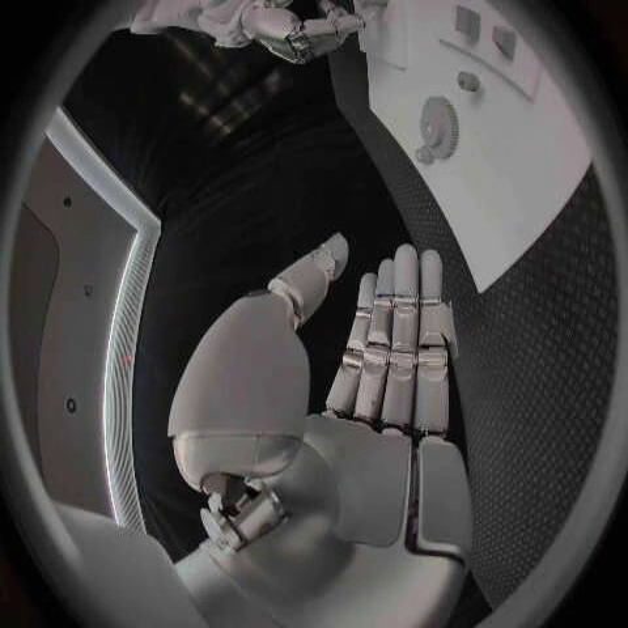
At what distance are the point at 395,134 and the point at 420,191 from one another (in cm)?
9.3

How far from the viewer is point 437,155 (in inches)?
5.64

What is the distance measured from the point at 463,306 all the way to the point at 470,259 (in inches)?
2.18

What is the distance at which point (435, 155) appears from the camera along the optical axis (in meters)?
0.147

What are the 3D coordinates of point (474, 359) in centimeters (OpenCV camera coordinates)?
(21.1, 4.8, 18.3)

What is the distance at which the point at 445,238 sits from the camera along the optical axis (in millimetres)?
202

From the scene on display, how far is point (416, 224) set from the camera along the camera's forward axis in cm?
27.3

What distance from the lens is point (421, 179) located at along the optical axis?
212 mm

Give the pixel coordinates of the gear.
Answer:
[438,124]

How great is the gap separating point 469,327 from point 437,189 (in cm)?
15.3

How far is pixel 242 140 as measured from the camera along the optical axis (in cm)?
80.2

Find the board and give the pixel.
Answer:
(522, 182)

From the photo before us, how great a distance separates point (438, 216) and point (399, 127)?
0.133 meters

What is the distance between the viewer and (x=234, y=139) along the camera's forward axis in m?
0.808

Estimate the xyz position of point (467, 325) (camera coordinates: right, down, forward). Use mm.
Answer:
(201, 11, 189)

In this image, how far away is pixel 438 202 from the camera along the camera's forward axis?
189mm
